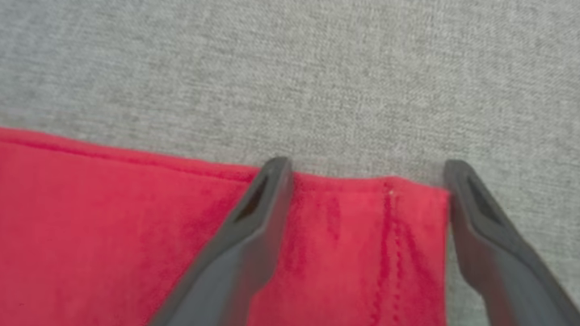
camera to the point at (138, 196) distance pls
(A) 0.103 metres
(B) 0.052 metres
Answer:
A
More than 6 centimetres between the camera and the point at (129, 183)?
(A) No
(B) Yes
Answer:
B
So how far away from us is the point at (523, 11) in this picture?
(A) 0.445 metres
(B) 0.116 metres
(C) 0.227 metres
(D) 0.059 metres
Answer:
B
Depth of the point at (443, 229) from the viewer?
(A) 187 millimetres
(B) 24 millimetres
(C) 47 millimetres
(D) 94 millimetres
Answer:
D
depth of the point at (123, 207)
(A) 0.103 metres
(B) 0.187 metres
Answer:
A
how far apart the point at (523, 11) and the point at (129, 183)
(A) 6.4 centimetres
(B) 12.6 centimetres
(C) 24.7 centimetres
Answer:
B
